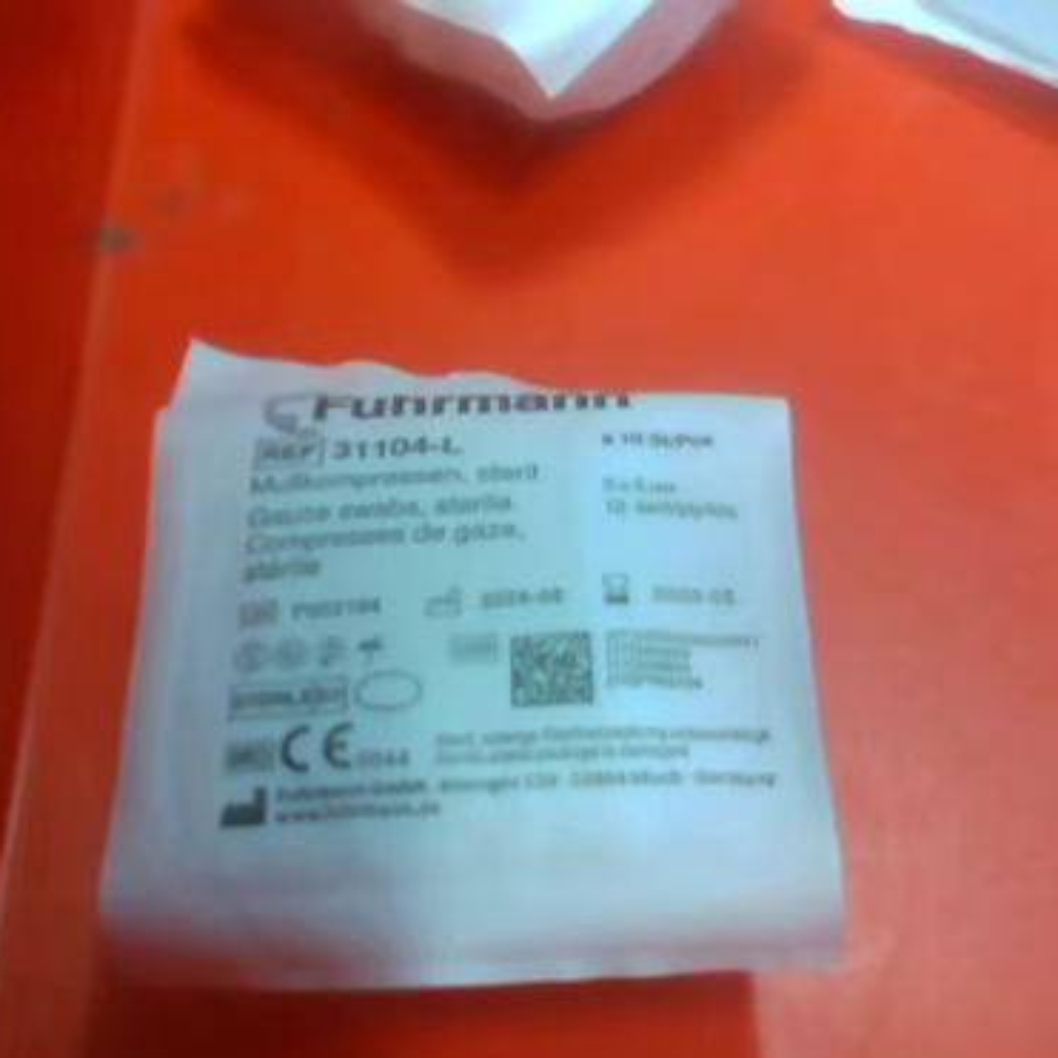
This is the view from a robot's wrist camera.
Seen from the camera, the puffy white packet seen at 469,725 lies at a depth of 0.17 m.
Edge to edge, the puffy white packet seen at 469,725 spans 0.07 m.
